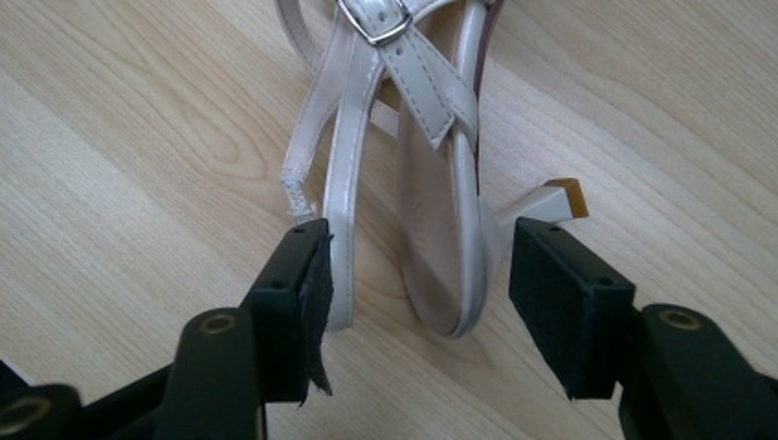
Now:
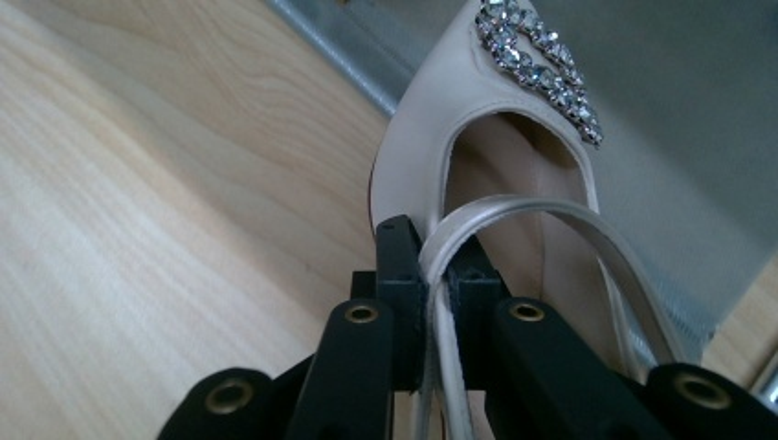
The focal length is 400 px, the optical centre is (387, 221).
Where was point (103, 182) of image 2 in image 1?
out of view
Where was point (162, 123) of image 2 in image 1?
out of view
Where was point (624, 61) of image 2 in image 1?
out of view
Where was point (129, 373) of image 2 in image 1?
out of view
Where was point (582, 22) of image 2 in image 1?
out of view
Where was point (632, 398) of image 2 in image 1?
on the gripper
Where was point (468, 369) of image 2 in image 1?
on the gripper
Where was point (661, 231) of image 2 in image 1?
out of view
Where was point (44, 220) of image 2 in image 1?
out of view
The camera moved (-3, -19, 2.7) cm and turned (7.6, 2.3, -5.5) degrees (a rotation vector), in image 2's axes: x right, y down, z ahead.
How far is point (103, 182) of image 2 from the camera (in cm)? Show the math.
In image 1: out of view, so can't triangulate
Estimated depth: about 17.2 cm
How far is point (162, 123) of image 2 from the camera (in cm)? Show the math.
In image 1: out of view, so can't triangulate
Estimated depth: about 18.0 cm
